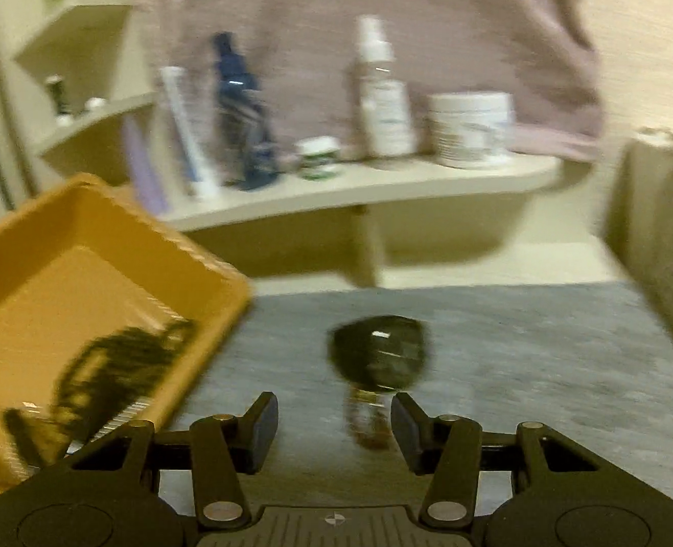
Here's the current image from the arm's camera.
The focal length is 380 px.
* **depth at the dark watch seen at (379, 352):** 22.0 cm
* **the dark watch seen at (379, 352) to point (43, 391) straight line:** 25.2 cm
* **estimated 3D distance, point (271, 106) to point (469, 145):** 18.8 cm
